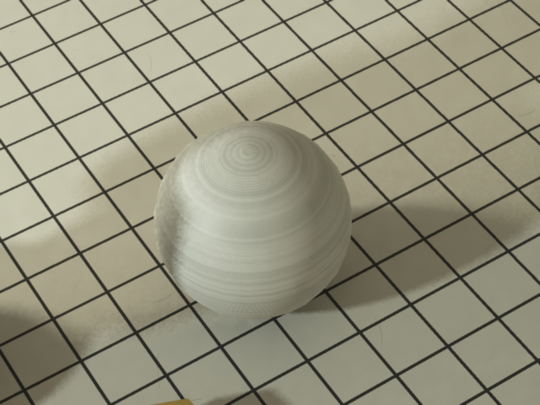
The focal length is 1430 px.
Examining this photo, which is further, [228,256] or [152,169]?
[152,169]

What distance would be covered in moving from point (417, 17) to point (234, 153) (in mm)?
169

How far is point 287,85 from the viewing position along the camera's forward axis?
57.1cm

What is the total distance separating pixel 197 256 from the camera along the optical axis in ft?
1.492

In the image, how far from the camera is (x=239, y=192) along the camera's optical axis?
0.449 metres

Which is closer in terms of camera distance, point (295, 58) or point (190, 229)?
point (190, 229)

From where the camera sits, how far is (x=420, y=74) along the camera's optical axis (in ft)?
1.877

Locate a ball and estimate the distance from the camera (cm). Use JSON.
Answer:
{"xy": [252, 219], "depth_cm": 44.7}

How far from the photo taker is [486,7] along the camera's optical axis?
59.7 cm

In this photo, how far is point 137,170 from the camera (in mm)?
544

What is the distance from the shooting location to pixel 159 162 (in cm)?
54.6

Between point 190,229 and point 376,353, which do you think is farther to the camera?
point 376,353

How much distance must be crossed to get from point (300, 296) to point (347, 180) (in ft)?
0.272

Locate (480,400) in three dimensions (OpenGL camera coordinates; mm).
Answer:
(69, -65, -469)

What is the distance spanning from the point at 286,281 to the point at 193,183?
0.043m

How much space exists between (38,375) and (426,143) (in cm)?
17.3

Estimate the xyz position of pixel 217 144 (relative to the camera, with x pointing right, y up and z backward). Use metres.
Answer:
(-0.017, 0.019, -0.461)

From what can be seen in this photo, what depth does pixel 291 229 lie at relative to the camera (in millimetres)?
450
